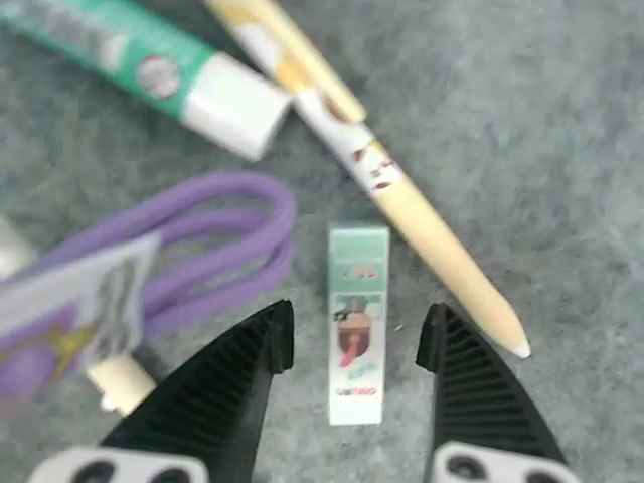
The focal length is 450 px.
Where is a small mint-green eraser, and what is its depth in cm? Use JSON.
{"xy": [359, 347], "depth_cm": 13.8}
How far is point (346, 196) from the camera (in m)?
0.135
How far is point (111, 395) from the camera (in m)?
0.138
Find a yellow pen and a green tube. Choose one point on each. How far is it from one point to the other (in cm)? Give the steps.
Yellow pen: at (403, 192), depth ≈ 12.6 cm
Green tube: at (132, 55), depth ≈ 10.8 cm
Offset in the image plane ≈ 7.3 cm
Depth offset = 12.6 − 10.8 = 1.8 cm
Total distance = √(offset in the image plane² + depth offset²) = √(7.3² + 1.8²) = 7.5 cm
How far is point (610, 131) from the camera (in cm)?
13.1
